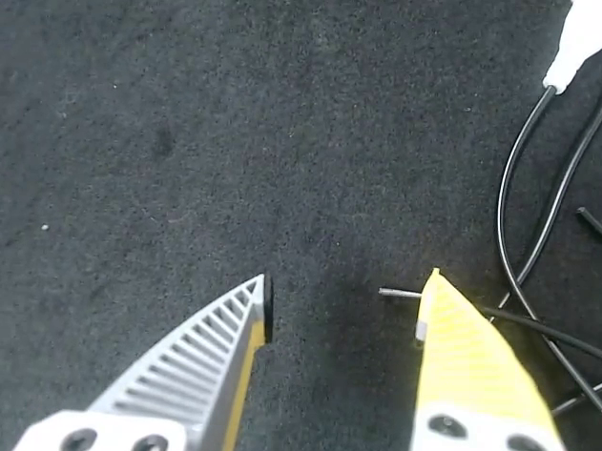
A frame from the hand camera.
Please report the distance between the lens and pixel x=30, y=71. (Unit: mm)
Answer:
179 mm
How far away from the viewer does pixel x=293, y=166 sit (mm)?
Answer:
170 mm
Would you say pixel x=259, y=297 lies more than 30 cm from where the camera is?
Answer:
No
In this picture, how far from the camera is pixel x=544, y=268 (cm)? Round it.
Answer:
16 cm
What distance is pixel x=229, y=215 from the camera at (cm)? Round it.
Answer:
17 cm
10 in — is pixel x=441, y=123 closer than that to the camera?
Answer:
Yes
